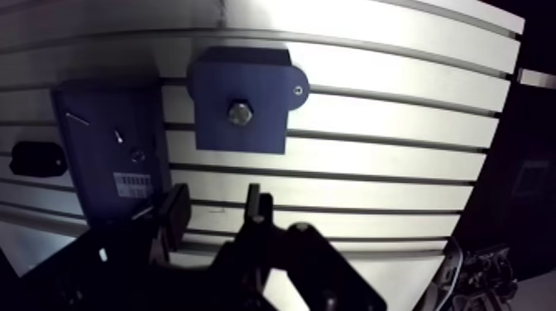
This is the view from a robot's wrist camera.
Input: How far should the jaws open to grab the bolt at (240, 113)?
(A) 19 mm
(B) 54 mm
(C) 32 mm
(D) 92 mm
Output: A
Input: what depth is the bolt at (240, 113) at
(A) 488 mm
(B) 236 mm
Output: B
